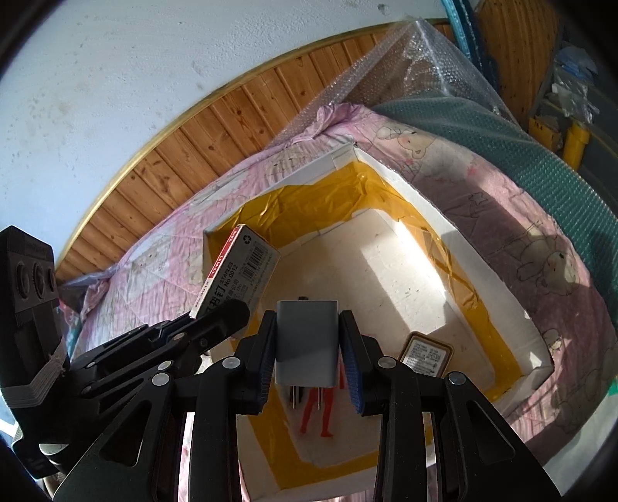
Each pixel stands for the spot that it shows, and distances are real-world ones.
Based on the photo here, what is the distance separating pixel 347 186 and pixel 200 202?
46.5cm

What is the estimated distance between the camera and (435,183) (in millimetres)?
325

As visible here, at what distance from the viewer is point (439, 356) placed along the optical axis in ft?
0.55

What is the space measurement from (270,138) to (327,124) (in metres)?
0.16

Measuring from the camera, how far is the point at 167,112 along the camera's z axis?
1.413ft

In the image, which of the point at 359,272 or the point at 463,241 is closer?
the point at 463,241

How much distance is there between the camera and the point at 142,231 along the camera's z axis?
25.28 inches

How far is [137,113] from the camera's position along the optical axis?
39.9 cm

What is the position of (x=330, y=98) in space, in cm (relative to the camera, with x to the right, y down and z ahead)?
(6.3, -39.7, 50.3)

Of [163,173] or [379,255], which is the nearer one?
[379,255]

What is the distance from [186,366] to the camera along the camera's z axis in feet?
0.29

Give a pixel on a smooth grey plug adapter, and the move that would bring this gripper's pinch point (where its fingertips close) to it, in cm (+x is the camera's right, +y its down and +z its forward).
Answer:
(307, 340), offset (0.0, 0.3, -2.2)

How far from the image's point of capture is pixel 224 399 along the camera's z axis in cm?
6.1

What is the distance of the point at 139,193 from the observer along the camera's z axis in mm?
551

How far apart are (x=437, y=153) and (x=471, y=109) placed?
256 mm

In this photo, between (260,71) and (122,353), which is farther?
(260,71)

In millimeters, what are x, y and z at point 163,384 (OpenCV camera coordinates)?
(-49, 44, 62)

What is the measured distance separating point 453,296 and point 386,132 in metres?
0.35
